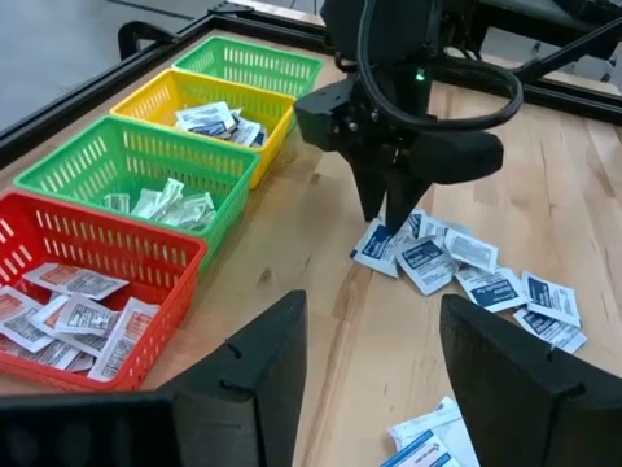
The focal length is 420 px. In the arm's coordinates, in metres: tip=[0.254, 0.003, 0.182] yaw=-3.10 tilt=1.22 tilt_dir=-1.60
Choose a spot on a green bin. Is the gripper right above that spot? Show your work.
Green bin: pixel (104, 156)
Where the gripper would land: below the picture
Error right in the picture ~ -0.203 m
Error up in the picture ~ 0.265 m
Picture right, in the arm's axes = (cos(yaw), sin(yaw)) = (cos(-3.10), sin(-3.10)) = (-0.999, -0.042)
Picture up, in the arm's axes = (-sin(yaw), cos(yaw)) = (0.042, -0.999)
Move = error right * picture right + error up * picture up = -0.203 * (-0.999, -0.042) + 0.265 * (0.042, -0.999) = (0.214, -0.256) m
Goal = tip + move = (0.254, 0.003) + (0.214, -0.256) = (0.468, -0.253) m
Length of the move = sqrt(0.214**2 + (-0.256)**2) = 0.334 m
Lined up (within 0.02 m)? 0.334 >= 0.02, so no
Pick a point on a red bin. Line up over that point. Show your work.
Red bin: pixel (0, 247)
Where the gripper would land: below the picture
Error right in the picture ~ -0.225 m
Error up in the picture ~ 0.145 m
Picture right, in the arm's axes = (cos(yaw), sin(yaw)) = (cos(-3.10), sin(-3.10)) = (-0.999, -0.042)
Picture up, in the arm's axes = (-sin(yaw), cos(yaw)) = (0.042, -0.999)
Move = error right * picture right + error up * picture up = -0.225 * (-0.999, -0.042) + 0.145 * (0.042, -0.999) = (0.231, -0.135) m
Goal = tip + move = (0.254, 0.003) + (0.231, -0.135) = (0.485, -0.132) m
Length of the move = sqrt(0.231**2 + (-0.135)**2) = 0.268 m
Lined up already (within 0.02 m)? 0.268 >= 0.02, so no
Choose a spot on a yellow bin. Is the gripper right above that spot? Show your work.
Yellow bin: pixel (175, 94)
Where the gripper would land: below the picture
Error right in the picture ~ -0.176 m
Error up in the picture ~ 0.390 m
Picture right, in the arm's axes = (cos(yaw), sin(yaw)) = (cos(-3.10), sin(-3.10)) = (-0.999, -0.042)
Picture up, in the arm's axes = (-sin(yaw), cos(yaw)) = (0.042, -0.999)
Move = error right * picture right + error up * picture up = -0.176 * (-0.999, -0.042) + 0.390 * (0.042, -0.999) = (0.192, -0.382) m
Goal = tip + move = (0.254, 0.003) + (0.192, -0.382) = (0.446, -0.379) m
Length of the move = sqrt(0.192**2 + (-0.382)**2) = 0.428 m
Lined up (within 0.02 m)? 0.428 >= 0.02, so no
